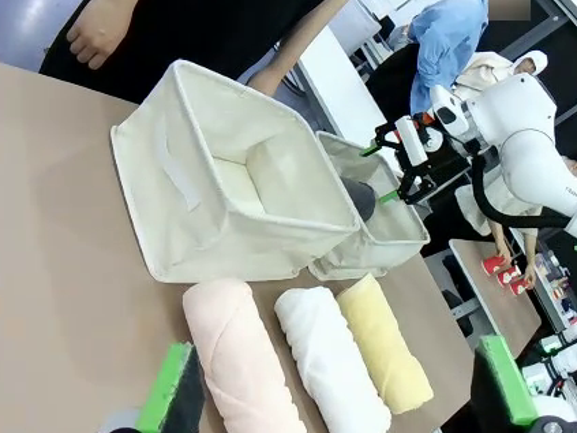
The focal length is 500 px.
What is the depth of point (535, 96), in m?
0.728
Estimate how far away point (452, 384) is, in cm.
97.5
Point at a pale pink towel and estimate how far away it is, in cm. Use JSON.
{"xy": [244, 377], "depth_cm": 45.2}
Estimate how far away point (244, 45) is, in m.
0.789
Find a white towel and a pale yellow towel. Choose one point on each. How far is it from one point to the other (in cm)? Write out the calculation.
White towel: at (333, 370), depth: about 57.5 cm
Pale yellow towel: at (396, 372), depth: about 69.8 cm
Gap across the image: about 10.2 cm
Depth gap = 69.8 - 57.5 = 12.3 cm
Distance = sqrt(gap across the image^2 + depth gap^2) = sqrt(10.2^2 + 12.3^2) = 16.0 cm
